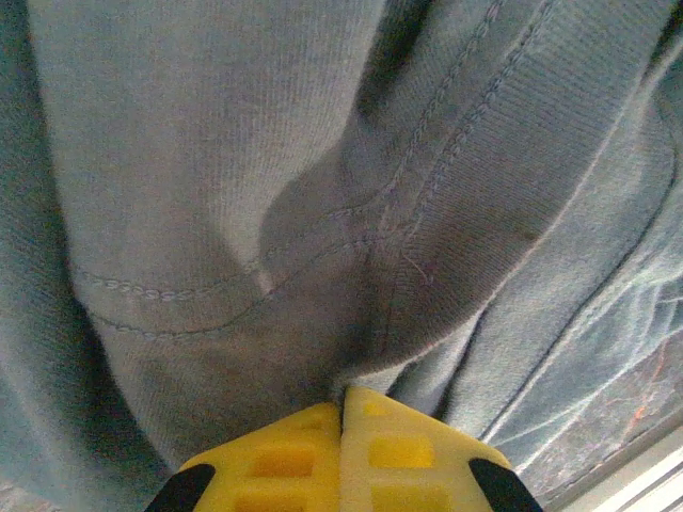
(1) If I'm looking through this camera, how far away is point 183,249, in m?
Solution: ~0.076 meters.
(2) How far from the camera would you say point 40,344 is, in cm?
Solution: ~8.0 centimeters.
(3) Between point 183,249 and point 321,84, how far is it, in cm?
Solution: ~3.8 centimeters.
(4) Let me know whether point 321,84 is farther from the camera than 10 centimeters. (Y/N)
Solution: N.
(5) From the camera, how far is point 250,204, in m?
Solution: ~0.076 meters.
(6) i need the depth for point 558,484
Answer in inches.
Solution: ~8.5 inches.
